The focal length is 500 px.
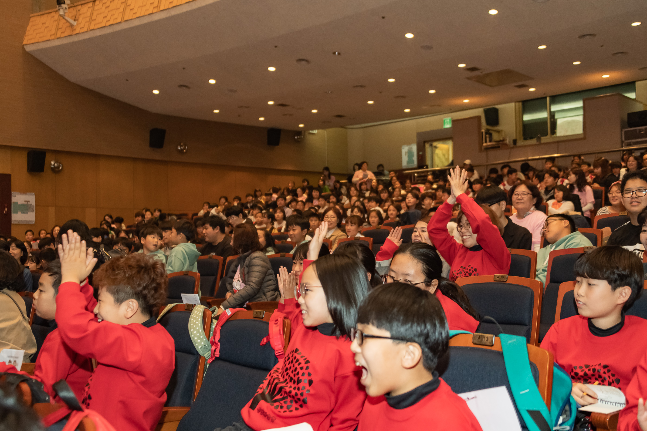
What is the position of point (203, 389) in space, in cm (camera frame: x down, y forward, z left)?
(72, 205, 49)

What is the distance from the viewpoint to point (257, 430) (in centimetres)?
165

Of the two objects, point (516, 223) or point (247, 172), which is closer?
point (516, 223)

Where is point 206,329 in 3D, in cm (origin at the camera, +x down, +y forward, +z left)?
(51, 222, 52)

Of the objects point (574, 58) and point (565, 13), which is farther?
point (574, 58)

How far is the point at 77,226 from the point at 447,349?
139 inches

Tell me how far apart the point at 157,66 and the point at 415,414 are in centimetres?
960

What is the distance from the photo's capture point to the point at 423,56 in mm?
9336

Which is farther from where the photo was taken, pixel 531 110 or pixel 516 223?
pixel 531 110

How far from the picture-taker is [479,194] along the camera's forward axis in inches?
149

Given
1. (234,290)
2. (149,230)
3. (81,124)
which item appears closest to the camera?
(234,290)

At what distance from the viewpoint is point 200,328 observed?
2.21 meters

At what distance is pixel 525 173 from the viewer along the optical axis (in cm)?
1049

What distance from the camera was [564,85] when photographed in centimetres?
1167

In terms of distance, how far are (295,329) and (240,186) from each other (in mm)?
13905

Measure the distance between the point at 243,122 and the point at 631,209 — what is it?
12.5 metres

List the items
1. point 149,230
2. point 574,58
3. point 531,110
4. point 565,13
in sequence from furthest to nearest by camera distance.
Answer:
1. point 531,110
2. point 574,58
3. point 565,13
4. point 149,230

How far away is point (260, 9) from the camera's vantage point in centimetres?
762

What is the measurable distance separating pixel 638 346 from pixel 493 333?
28.1 inches

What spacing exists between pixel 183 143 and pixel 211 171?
50.5 inches

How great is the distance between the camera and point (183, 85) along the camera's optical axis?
1083 centimetres

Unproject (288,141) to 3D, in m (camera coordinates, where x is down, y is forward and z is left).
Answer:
(-2.46, 16.61, 1.16)

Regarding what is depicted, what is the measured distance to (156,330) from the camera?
195 centimetres
